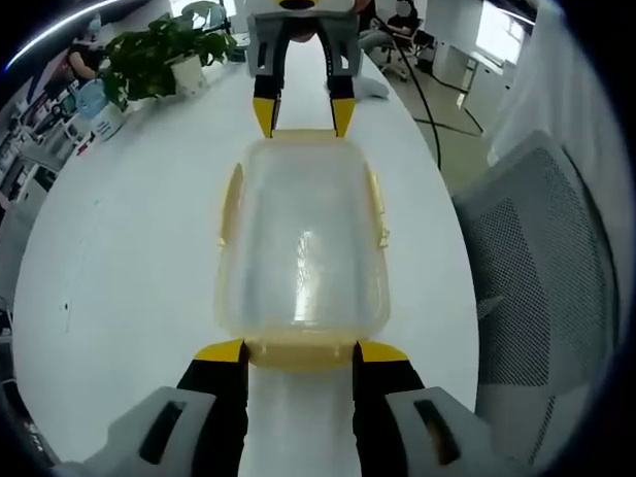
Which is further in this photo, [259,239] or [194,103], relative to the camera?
[194,103]

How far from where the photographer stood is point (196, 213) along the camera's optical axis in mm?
236

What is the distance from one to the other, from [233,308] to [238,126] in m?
0.30

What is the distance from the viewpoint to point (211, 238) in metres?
0.22

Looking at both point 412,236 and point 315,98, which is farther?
point 315,98

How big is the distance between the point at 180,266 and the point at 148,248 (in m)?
0.06

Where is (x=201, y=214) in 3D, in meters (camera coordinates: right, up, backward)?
(-0.140, 0.029, -0.236)

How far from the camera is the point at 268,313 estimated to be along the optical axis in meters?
0.16

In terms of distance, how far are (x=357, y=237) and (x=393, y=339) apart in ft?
0.33

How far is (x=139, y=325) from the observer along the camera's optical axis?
0.17 metres

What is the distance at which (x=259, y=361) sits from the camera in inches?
4.03

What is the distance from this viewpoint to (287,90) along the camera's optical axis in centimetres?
38.1

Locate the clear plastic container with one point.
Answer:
(302, 238)

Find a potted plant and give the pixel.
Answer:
(165, 58)

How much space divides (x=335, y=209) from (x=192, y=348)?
0.20m

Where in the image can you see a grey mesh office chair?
[547,268]

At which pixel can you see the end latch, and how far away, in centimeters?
(299,354), 10.4 centimeters

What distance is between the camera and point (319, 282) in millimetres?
177

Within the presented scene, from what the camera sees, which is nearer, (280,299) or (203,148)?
(280,299)

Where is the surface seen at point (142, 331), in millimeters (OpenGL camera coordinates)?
(-194, -103, -167)

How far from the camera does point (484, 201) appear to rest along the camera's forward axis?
21.4cm

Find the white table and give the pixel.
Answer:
(119, 290)
